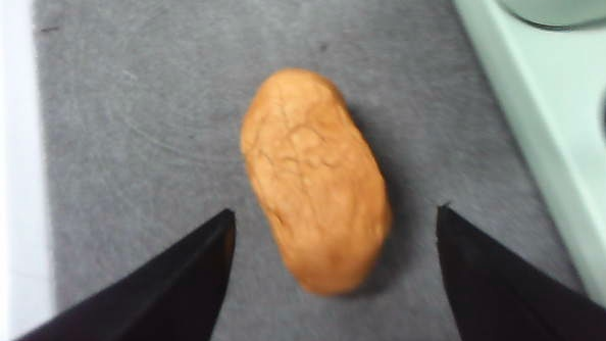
For the fingertips to be even with the potato, the arm must advance five centimetres.
